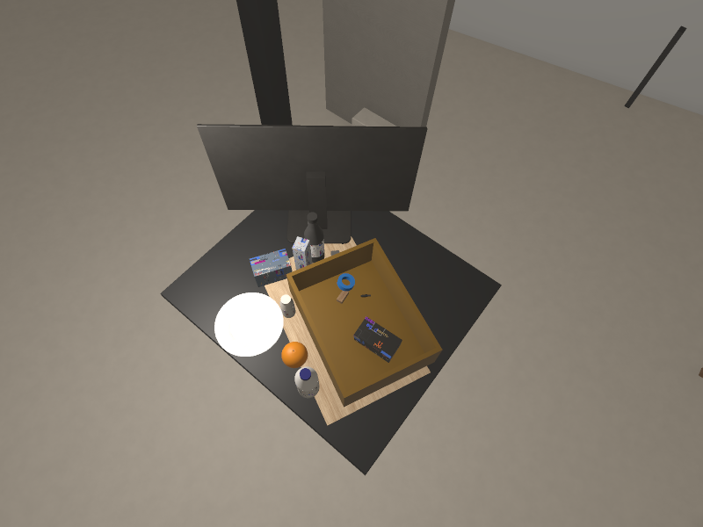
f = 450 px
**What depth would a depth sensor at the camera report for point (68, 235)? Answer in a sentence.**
The camera is 249 centimeters from point (68, 235).

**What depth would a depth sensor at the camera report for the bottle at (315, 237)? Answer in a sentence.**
The camera is 135 centimeters from the bottle at (315, 237).

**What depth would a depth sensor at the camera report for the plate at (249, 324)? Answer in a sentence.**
The camera is 137 centimeters from the plate at (249, 324).

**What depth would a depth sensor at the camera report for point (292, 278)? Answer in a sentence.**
The camera is 132 centimeters from point (292, 278).

